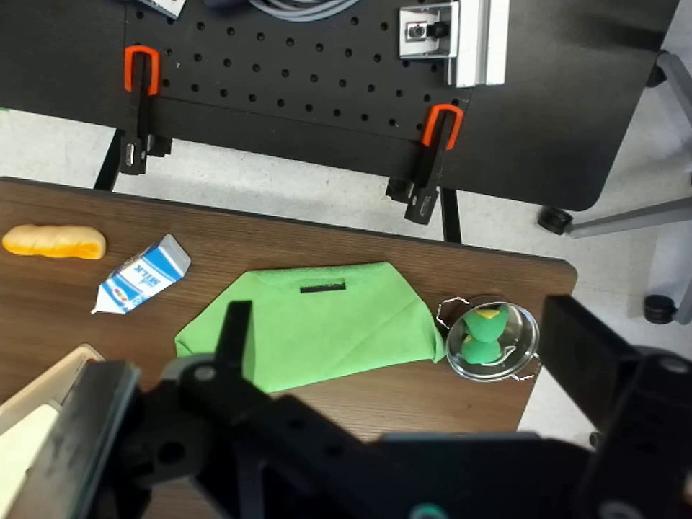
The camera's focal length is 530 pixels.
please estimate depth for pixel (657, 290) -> 1407 millimetres.
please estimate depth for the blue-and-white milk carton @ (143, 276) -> 509 millimetres.
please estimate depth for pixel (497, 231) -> 1315 millimetres.
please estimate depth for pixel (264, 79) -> 472 millimetres.
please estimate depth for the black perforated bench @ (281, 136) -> 494 millimetres.
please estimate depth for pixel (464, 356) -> 587 millimetres.
